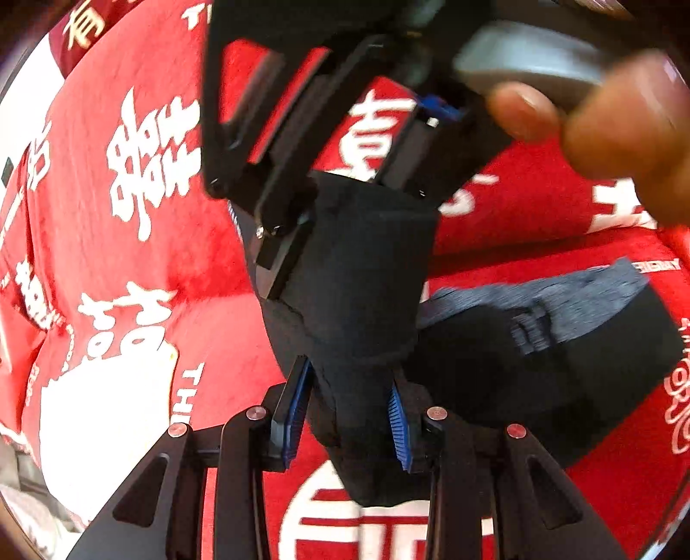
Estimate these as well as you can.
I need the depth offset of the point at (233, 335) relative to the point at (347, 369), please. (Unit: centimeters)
23.0 cm.
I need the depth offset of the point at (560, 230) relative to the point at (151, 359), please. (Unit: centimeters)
-5.1 cm.
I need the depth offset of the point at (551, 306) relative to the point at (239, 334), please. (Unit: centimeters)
-12.0 cm.
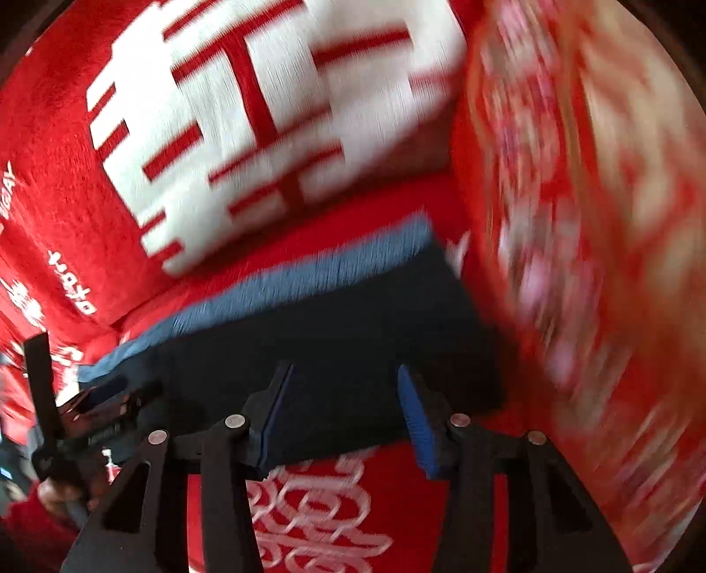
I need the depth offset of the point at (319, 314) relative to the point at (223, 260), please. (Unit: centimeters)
-7.6 cm.
